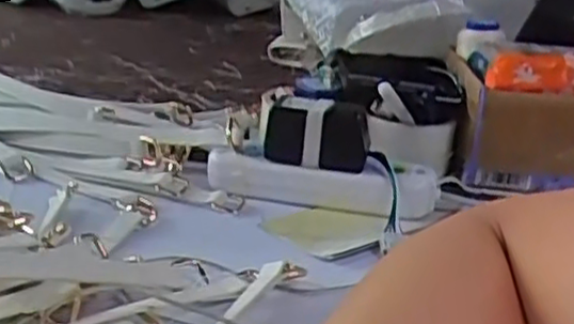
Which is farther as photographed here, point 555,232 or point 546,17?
point 546,17

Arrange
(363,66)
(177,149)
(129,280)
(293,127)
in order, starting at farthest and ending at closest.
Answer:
(363,66) → (177,149) → (293,127) → (129,280)

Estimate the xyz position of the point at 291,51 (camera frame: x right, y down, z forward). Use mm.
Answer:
(6, -144, 997)

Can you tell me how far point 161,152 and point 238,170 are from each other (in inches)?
3.06

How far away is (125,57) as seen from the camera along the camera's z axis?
3.340 ft

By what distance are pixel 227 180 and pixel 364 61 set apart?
0.653 ft

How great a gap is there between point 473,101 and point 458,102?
1.9cm

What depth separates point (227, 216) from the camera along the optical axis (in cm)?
54.7

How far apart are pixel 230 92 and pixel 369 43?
234 mm

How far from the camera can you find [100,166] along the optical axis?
591mm

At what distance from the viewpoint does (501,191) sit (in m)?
0.636

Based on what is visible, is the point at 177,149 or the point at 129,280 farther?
the point at 177,149

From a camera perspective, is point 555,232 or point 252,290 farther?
point 252,290

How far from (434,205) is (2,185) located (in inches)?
12.91

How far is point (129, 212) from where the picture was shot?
20.54 inches

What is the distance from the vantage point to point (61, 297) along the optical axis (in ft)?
1.199

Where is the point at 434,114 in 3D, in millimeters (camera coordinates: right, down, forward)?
(121, -38, 619)

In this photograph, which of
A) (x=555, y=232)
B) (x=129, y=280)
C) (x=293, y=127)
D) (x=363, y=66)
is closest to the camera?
(x=555, y=232)

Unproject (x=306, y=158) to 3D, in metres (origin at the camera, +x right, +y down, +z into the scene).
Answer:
(0.014, -0.002, 0.553)

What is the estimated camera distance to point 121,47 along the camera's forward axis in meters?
1.031

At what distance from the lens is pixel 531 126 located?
0.621 metres

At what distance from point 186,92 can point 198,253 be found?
40.8 centimetres

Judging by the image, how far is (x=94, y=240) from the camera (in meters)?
0.464
